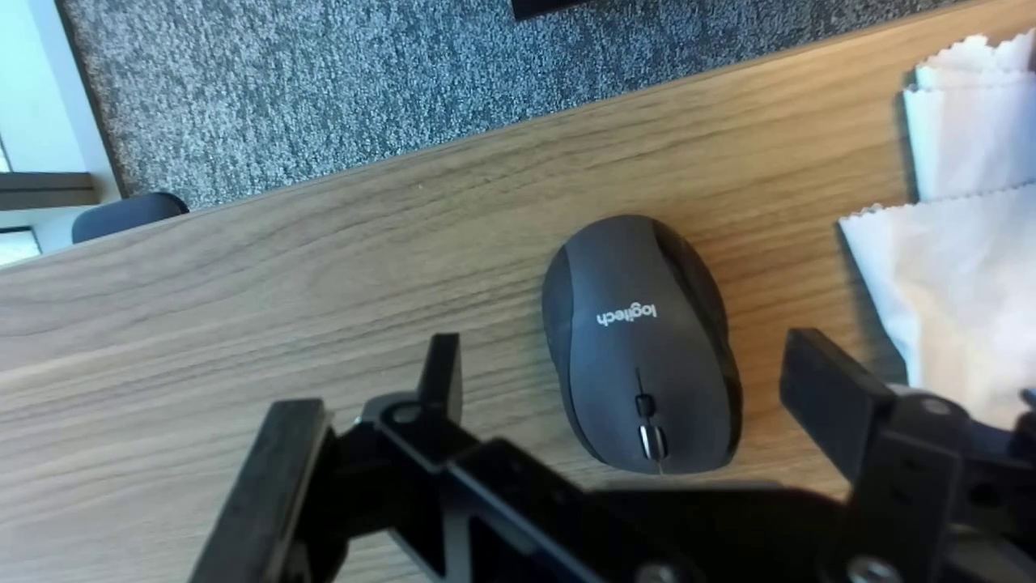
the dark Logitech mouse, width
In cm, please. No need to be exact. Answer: 6
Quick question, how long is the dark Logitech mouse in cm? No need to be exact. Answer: 10
